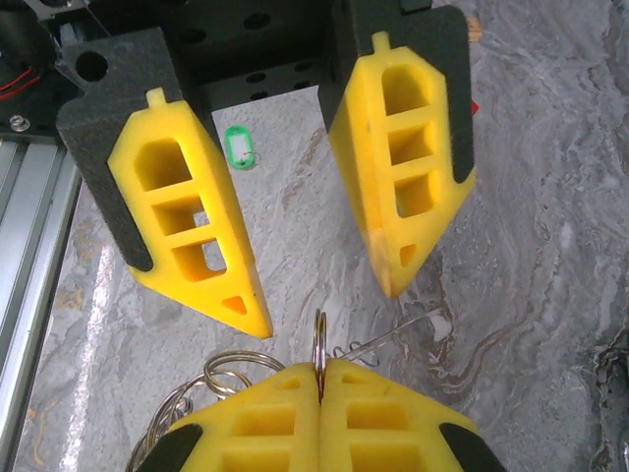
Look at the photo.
Along the viewing direction, how far away is the spot at pixel (149, 64) (mm)? Roughly is fine.
79

Could you check which is nearer to the camera, the spot at pixel (501, 346) or the spot at pixel (362, 401)?
spot at pixel (362, 401)

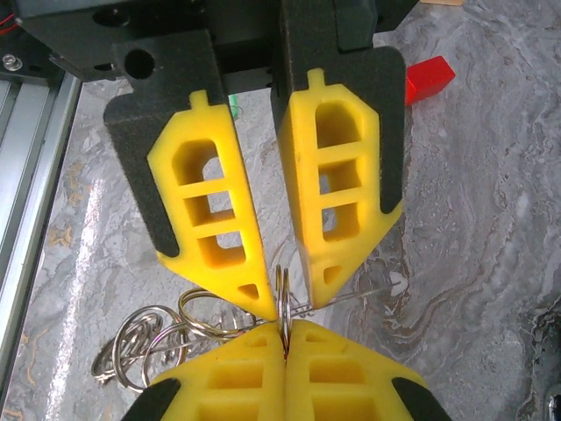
Along the viewing direction, how far away is the spot at pixel (252, 76) (mm)? Roughly is fine.
112

Could you check which is nearer to the camera, the spot at pixel (253, 341) or the spot at pixel (335, 303)?
spot at pixel (253, 341)

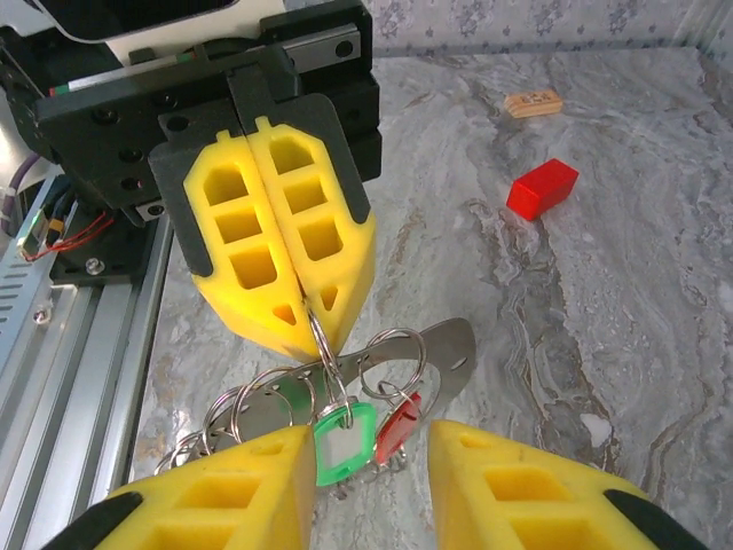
Along the viewing direction, how far away is the spot at pixel (126, 275) (mm)? Roughly is fine.
348

Could you check which is nearer to the camera, the spot at pixel (383, 244) or the spot at pixel (383, 502)?
spot at pixel (383, 502)

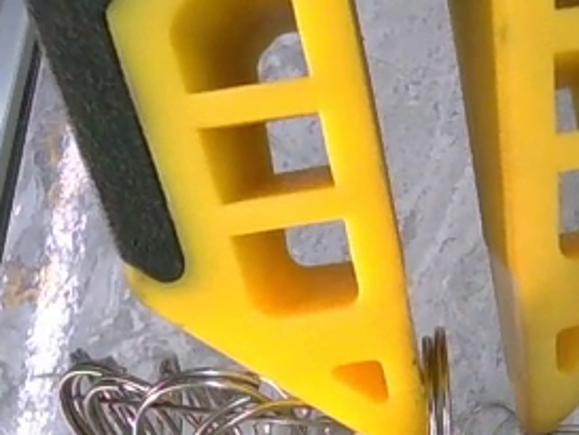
Along the viewing direction, how far away is the spot at pixel (221, 149) (mm)? Roughly is fine.
80

Could you check which is nearer to the camera, the spot at pixel (230, 175) or the spot at pixel (401, 164)?
spot at pixel (230, 175)

